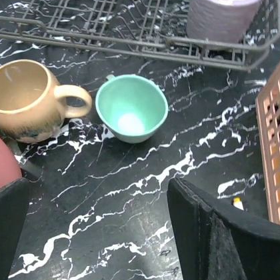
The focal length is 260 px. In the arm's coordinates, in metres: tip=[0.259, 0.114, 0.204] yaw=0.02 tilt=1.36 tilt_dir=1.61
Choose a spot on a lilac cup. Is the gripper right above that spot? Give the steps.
Lilac cup: pixel (223, 14)
Going straight down, the gripper lands at: (117, 239)
Error right in the picture: about 0.157 m
Error up in the picture: about 0.279 m
Picture right, in the arm's axes = (cos(yaw), sin(yaw)) = (cos(0.02), sin(0.02)) = (1.000, 0.020)
Picture up, in the arm's axes = (-sin(yaw), cos(yaw)) = (-0.020, 1.000)
Move = error right * picture right + error up * picture up = 0.157 * (1.000, 0.020) + 0.279 * (-0.020, 1.000) = (0.151, 0.282) m
Target = tip + move = (0.259, 0.114) + (0.151, 0.282) = (0.410, 0.396) m
Length of the move = sqrt(0.151^2 + 0.282^2) = 0.320 m
Lined up (within 0.02 m)? 0.320 >= 0.02, so no
